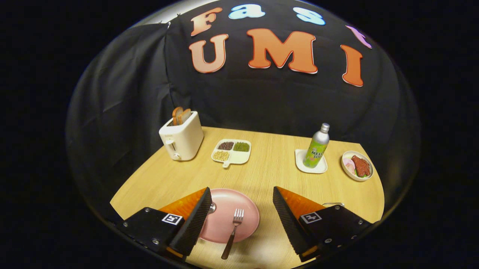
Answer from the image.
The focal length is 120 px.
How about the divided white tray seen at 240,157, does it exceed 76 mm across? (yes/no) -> Yes.
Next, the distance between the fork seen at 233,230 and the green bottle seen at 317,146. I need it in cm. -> Just about 39.0 cm.
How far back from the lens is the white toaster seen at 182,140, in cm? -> About 42.2 cm.
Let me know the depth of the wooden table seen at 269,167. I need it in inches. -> It's 17.8 in away.
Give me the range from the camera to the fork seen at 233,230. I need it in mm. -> Depth: 230 mm.
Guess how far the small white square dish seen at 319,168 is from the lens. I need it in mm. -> I'd say 409 mm.
